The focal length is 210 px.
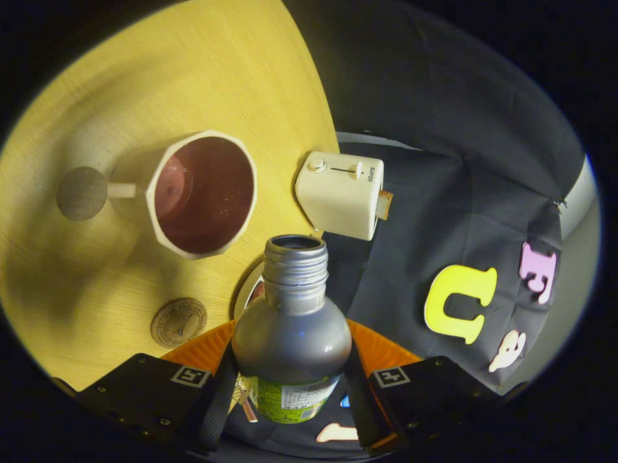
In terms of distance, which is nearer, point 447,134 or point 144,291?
point 144,291

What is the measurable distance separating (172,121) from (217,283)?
252 mm

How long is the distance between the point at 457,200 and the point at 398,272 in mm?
426

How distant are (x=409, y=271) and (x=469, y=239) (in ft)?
0.969

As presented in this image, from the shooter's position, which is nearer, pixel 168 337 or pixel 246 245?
pixel 168 337

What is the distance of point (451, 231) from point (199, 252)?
799mm

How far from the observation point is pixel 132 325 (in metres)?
0.145

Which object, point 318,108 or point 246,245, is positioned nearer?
point 246,245

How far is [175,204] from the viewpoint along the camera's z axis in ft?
0.566

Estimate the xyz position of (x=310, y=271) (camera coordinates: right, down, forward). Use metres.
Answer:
(0.001, 0.019, 0.087)

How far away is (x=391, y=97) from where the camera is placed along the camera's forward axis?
595 mm

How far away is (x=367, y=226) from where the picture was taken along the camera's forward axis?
426 mm

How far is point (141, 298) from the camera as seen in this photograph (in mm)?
163

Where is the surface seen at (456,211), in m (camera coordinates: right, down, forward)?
(0.573, -0.097, 0.673)

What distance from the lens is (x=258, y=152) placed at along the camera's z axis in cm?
30.2

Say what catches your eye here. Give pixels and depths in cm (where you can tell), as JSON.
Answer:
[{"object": "yellow wooden table", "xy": [91, 283]}, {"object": "round cork-coloured coaster", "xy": [178, 321], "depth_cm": 20.5}, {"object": "small cream toaster", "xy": [340, 202], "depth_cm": 38.3}, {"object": "bottle", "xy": [291, 334], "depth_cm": 8.4}, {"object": "dark round disc", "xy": [80, 192]}, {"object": "cup", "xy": [204, 192], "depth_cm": 16.8}]

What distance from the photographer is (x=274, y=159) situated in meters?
0.345

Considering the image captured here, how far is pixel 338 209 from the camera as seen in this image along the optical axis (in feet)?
1.338
